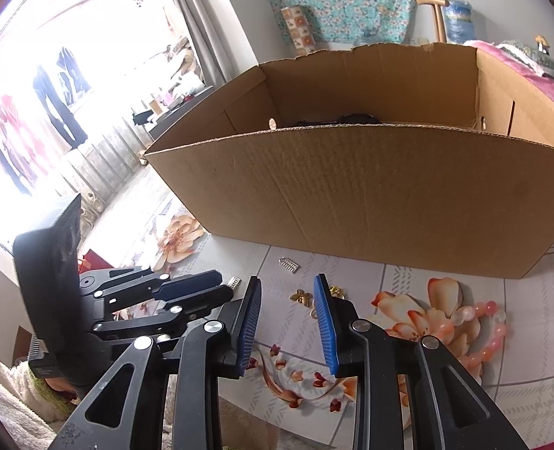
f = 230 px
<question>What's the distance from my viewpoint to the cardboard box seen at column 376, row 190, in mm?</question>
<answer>99 mm</answer>
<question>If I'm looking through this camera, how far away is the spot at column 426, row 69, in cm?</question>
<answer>17.8 cm</answer>
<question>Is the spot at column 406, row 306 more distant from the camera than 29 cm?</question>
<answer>no</answer>
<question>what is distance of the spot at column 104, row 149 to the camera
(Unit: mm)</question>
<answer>1811 mm</answer>
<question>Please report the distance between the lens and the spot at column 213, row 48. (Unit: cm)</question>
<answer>137.7 cm</answer>
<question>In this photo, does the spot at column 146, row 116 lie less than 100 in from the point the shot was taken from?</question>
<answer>yes</answer>
